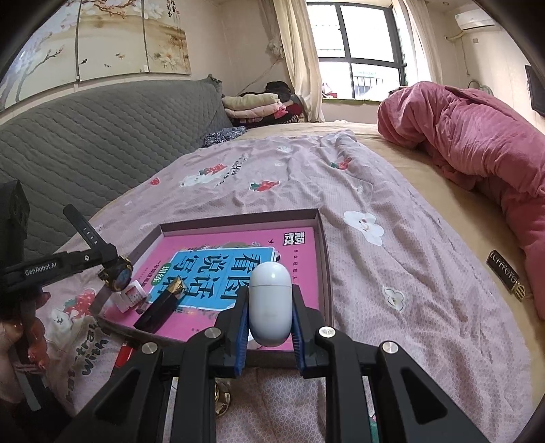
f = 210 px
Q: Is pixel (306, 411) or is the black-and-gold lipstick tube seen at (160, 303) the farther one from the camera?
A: black-and-gold lipstick tube seen at (160, 303)
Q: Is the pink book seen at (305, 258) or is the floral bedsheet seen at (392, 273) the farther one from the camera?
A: pink book
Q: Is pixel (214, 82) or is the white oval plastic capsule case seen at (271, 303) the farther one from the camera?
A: pixel (214, 82)
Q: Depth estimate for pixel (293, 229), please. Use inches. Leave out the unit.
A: 13.2
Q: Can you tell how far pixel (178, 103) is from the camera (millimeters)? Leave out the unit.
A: 1059
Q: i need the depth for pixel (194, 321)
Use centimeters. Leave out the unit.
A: 21.0
